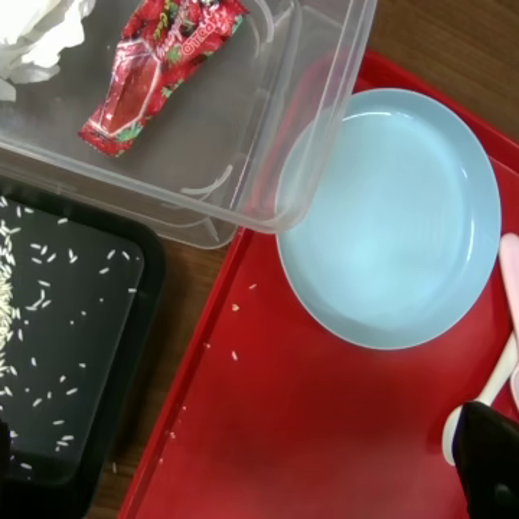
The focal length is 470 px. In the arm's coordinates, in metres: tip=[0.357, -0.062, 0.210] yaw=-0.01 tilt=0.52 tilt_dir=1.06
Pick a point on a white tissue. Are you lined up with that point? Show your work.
White tissue: at (2, 41)
Going straight down, the gripper lands at: (142, 310)
Gap right in the image ~ -0.080 m
Gap up in the image ~ 0.151 m
Image right, in the arm's axes = (cos(yaw), sin(yaw)) = (cos(-0.01), sin(-0.01)) = (1.000, -0.010)
Image up, in the arm's axes = (-sin(yaw), cos(yaw)) = (0.010, 1.000)
Move = gap right * image right + gap up * image up = -0.080 * (1.000, -0.010) + 0.151 * (0.010, 1.000) = (-0.078, 0.152) m
New position = tip + move = (0.357, -0.062) + (-0.078, 0.152) = (0.279, 0.090) m
Length of the move = sqrt((-0.078)**2 + 0.152**2) = 0.171 m
Lined up (within 0.02 m)? 0.171 >= 0.02, so no
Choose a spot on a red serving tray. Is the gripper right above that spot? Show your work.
Red serving tray: at (299, 430)
Going straight down, the gripper lands at: (142, 310)
Gap right in the image ~ 0.112 m
Gap up in the image ~ -0.090 m
Image right, in the arm's axes = (cos(yaw), sin(yaw)) = (cos(-0.01), sin(-0.01)) = (1.000, -0.010)
Image up, in the arm's axes = (-sin(yaw), cos(yaw)) = (0.010, 1.000)
Move = gap right * image right + gap up * image up = 0.112 * (1.000, -0.010) + (-0.090) * (0.010, 1.000) = (0.111, -0.091) m
New position = tip + move = (0.357, -0.062) + (0.111, -0.091) = (0.468, -0.153) m
Length of the move = sqrt(0.111**2 + (-0.091)**2) = 0.144 m
Lined up (within 0.02 m)? 0.144 >= 0.02, so no
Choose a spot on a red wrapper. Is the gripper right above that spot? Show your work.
Red wrapper: at (178, 29)
Going straight down, the gripper lands at: (142, 310)
Gap right in the image ~ 0.018 m
Gap up in the image ~ 0.176 m
Image right, in the arm's axes = (cos(yaw), sin(yaw)) = (cos(-0.01), sin(-0.01)) = (1.000, -0.010)
Image up, in the arm's axes = (-sin(yaw), cos(yaw)) = (0.010, 1.000)
Move = gap right * image right + gap up * image up = 0.018 * (1.000, -0.010) + 0.176 * (0.010, 1.000) = (0.020, 0.176) m
New position = tip + move = (0.357, -0.062) + (0.020, 0.176) = (0.377, 0.114) m
Length of the move = sqrt(0.020**2 + 0.176**2) = 0.177 m
Lined up (within 0.02 m)? 0.177 >= 0.02, so no
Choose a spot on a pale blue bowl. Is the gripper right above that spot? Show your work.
Pale blue bowl: at (389, 250)
Going straight down, the gripper lands at: (142, 310)
Gap right in the image ~ 0.182 m
Gap up in the image ~ 0.042 m
Image right, in the arm's axes = (cos(yaw), sin(yaw)) = (cos(-0.01), sin(-0.01)) = (1.000, -0.010)
Image up, in the arm's axes = (-sin(yaw), cos(yaw)) = (0.010, 1.000)
Move = gap right * image right + gap up * image up = 0.182 * (1.000, -0.010) + 0.042 * (0.010, 1.000) = (0.182, 0.040) m
New position = tip + move = (0.357, -0.062) + (0.182, 0.040) = (0.539, -0.022) m
Length of the move = sqrt(0.182**2 + 0.040**2) = 0.186 m
Lined up (within 0.02 m)? 0.186 >= 0.02, so no
